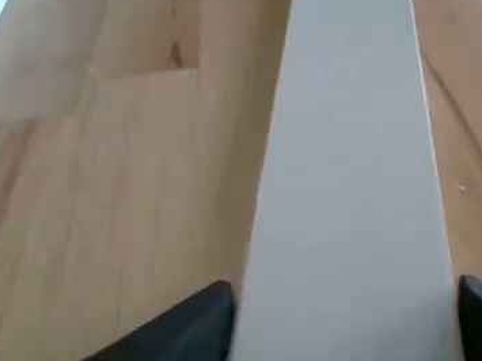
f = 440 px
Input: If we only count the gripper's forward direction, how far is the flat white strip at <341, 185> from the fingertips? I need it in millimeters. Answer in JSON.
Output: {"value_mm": 16}
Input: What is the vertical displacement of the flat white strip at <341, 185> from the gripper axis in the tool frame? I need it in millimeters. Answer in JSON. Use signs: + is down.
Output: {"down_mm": -25}
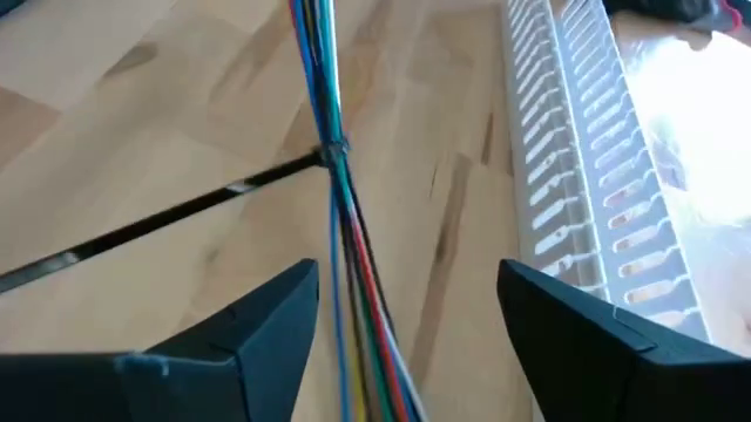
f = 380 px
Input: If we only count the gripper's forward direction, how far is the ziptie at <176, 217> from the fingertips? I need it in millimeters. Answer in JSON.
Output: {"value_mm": 50}
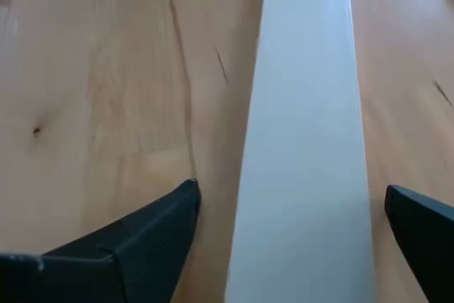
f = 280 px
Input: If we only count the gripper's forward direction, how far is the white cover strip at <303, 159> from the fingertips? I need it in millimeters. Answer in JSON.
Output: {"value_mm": 8}
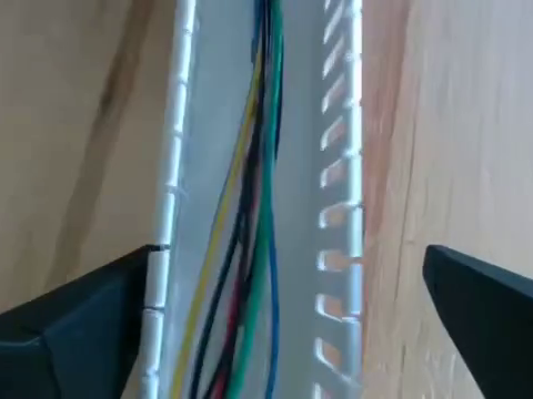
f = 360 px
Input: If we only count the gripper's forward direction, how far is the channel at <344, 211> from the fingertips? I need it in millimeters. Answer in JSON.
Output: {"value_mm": 33}
